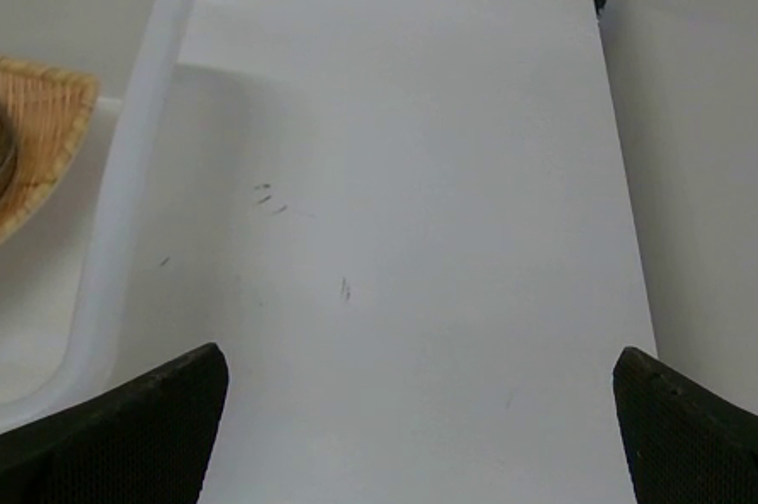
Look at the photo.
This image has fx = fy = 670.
**Question:** How far forward, along the gripper's axis, is the tan woven-look rounded-triangle plate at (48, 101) from the tips of the jaws?
[1] 16.3 cm
[2] 26.8 cm
**Answer:** [2]

**Question:** I need to line up with the tan woven-look rounded-triangle plate. How far sideways?
[1] left by 24.5 cm
[2] right by 24.5 cm
**Answer:** [1]

**Question:** What's the distance from my viewpoint to the plastic bin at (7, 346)?
[1] 37.4 cm
[2] 18.6 cm
[3] 75.4 cm
**Answer:** [1]

**Question:** left or right to line up w/ the plastic bin?
[1] right
[2] left
**Answer:** [2]

